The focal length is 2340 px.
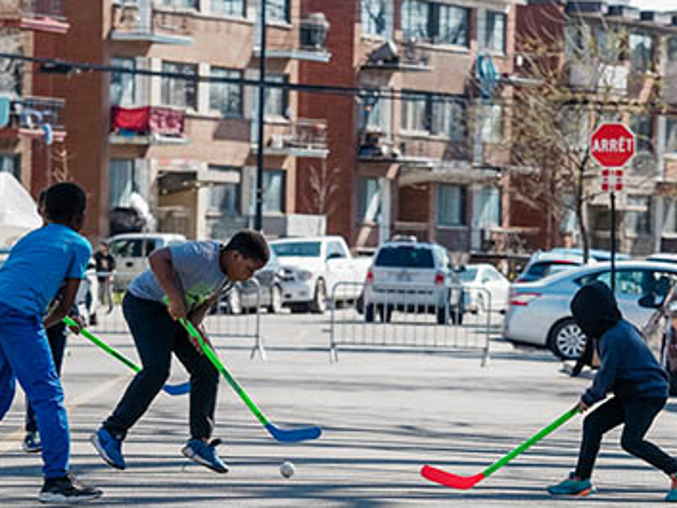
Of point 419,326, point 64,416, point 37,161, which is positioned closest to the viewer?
point 64,416

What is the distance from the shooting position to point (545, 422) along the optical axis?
20344 millimetres

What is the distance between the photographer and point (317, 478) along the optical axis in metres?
13.8

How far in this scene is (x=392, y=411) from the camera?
2111cm

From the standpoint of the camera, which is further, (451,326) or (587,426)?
(451,326)

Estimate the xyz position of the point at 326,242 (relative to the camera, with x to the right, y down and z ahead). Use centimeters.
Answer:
(-29, -29, 5844)

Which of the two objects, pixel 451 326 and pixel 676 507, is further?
pixel 451 326

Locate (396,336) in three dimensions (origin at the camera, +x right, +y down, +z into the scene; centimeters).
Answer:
(94, 135, 3845)

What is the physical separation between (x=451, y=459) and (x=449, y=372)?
13757 millimetres

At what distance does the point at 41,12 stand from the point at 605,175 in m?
44.4

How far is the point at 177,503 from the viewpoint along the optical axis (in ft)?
39.7

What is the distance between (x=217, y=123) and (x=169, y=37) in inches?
162

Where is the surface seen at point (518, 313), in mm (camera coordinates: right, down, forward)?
(2664, 879, 34584)

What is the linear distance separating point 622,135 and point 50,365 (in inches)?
783

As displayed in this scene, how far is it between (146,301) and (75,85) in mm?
63043

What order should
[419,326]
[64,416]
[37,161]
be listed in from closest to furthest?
1. [64,416]
2. [419,326]
3. [37,161]

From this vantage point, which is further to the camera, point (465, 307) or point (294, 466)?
point (465, 307)

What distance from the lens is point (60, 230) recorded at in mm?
12286

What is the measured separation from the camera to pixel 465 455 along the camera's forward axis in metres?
16.3

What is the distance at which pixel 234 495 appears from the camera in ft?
41.3

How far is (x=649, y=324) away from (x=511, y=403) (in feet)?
13.8

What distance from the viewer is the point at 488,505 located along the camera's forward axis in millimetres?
12749

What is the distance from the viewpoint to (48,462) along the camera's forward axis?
471 inches
